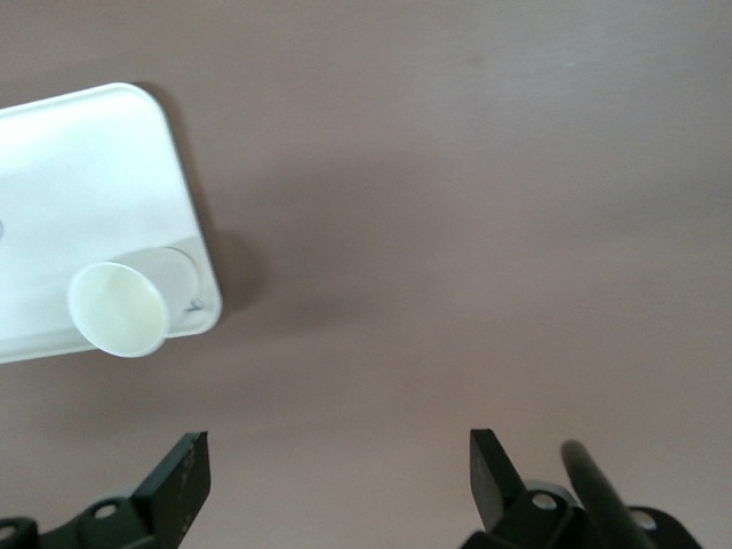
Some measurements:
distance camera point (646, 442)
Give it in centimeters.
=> 42.1 centimeters, roughly.
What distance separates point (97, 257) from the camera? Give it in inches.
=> I'd say 15.9 inches.
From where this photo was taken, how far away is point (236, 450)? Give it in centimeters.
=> It's about 46.3 centimeters away.
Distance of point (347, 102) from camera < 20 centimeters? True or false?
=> False
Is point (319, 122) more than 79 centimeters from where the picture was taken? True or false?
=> False
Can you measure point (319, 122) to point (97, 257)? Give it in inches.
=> Best guess: 9.4 inches.
